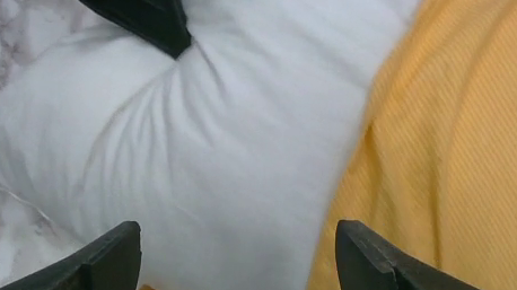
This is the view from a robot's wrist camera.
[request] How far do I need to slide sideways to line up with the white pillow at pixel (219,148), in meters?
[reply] 0.012 meters to the left.
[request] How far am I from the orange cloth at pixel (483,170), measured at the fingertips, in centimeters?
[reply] Around 11.3 centimeters.
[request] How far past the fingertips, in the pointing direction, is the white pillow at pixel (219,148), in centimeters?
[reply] Around 7.7 centimeters.
